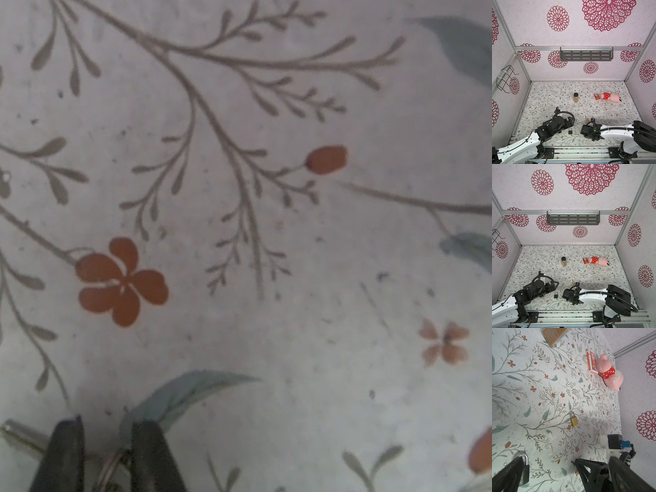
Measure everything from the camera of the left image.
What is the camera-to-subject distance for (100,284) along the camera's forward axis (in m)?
0.092

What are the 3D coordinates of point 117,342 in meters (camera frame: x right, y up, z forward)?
(-0.027, -0.019, 0.096)

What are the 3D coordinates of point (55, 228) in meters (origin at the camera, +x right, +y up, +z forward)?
(-0.039, 0.003, 0.087)

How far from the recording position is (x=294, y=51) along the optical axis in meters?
0.092

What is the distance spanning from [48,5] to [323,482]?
0.367ft

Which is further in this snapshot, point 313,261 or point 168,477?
point 313,261

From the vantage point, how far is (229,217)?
9.6 centimetres

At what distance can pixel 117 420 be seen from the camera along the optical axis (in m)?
0.100

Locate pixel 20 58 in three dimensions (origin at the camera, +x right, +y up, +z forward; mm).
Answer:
(-43, 34, 78)

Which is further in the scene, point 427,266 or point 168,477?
point 427,266

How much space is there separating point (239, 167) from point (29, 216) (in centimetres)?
4.4

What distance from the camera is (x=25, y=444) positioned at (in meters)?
0.095

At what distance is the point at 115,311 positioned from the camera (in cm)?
9.4

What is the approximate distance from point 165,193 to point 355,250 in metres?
0.041

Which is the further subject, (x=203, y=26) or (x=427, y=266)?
(x=427, y=266)

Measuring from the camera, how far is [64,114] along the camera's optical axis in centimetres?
8.2

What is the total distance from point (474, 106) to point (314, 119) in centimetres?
3.1

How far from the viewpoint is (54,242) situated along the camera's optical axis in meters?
0.087

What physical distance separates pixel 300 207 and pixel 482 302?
4.3cm

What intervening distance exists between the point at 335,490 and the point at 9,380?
0.076m

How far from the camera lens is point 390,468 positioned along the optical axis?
0.118m
